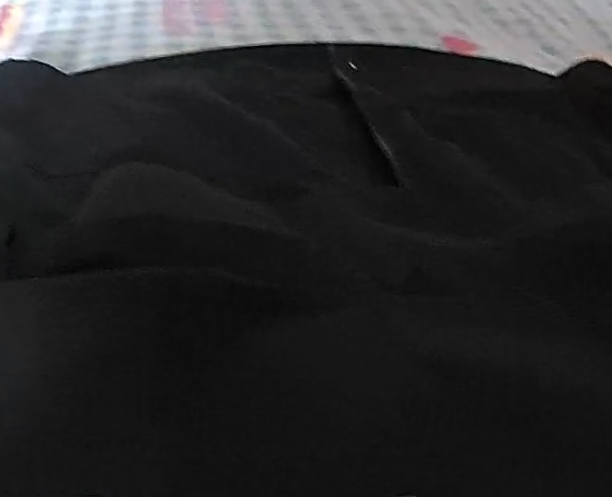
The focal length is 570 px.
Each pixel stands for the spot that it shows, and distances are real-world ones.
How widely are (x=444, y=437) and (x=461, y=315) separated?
0.057 meters

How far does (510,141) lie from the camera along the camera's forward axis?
0.338 m

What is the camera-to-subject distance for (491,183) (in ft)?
0.980

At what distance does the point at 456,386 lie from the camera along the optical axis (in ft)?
0.620

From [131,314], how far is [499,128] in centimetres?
26.3

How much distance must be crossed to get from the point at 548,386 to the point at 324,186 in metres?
0.149

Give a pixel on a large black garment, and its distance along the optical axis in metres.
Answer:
[352, 351], 0.197 metres

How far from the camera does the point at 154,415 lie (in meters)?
0.172

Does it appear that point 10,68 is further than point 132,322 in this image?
Yes

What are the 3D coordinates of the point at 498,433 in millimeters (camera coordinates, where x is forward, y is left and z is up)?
(179, -67, -60)

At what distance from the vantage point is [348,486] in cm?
16.2

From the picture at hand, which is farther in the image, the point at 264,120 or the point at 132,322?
the point at 264,120

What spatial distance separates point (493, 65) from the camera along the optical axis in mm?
419

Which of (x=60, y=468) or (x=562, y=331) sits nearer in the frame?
(x=60, y=468)

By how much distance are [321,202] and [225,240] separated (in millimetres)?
68

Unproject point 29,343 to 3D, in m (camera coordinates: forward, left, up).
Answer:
(0.184, 0.099, -0.031)

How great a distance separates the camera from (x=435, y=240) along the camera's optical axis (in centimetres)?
25.5

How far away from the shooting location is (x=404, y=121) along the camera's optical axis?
33.7 cm
